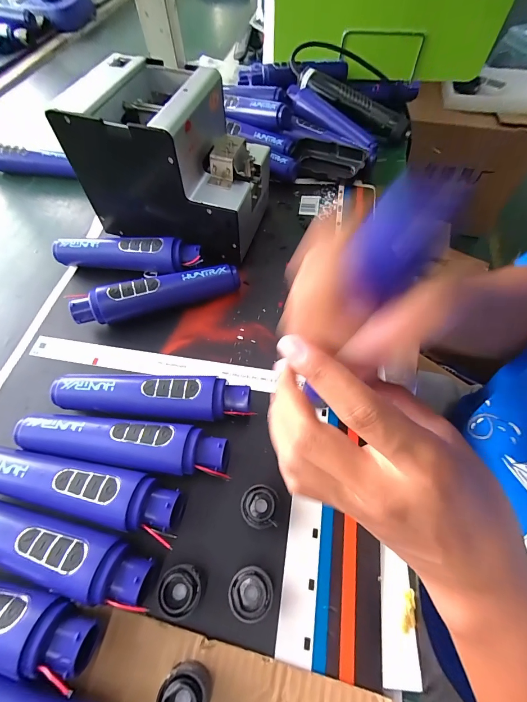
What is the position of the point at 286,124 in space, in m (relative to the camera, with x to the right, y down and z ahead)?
(0.034, -0.340, 0.478)

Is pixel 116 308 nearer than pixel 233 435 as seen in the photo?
No

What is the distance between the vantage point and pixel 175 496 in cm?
23.5

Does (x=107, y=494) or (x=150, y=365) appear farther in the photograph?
(x=150, y=365)

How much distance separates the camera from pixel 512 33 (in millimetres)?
1416

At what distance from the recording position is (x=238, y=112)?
48.7 centimetres

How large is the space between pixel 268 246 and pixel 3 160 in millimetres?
430

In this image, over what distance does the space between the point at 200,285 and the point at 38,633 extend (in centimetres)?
29.1

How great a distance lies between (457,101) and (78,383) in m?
1.504

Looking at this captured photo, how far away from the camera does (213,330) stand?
34.5 cm

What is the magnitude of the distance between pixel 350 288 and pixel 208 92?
1.008 ft

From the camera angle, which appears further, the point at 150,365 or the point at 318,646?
the point at 150,365

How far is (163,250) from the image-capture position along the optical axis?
0.356 metres

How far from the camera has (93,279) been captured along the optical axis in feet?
1.261

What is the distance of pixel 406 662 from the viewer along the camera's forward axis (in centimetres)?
20.9

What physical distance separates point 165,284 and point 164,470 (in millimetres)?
185

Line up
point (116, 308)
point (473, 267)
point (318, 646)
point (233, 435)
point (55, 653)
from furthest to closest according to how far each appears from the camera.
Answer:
point (473, 267) > point (116, 308) > point (233, 435) > point (318, 646) > point (55, 653)

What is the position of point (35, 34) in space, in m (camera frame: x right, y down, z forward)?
(-0.504, -0.700, 0.704)

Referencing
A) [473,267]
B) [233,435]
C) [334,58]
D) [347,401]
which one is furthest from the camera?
[473,267]

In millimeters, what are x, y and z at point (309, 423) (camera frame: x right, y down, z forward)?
(23, 36, 159)

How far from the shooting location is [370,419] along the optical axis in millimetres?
139

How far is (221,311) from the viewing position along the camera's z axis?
35.8 centimetres

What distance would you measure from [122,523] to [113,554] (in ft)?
0.060
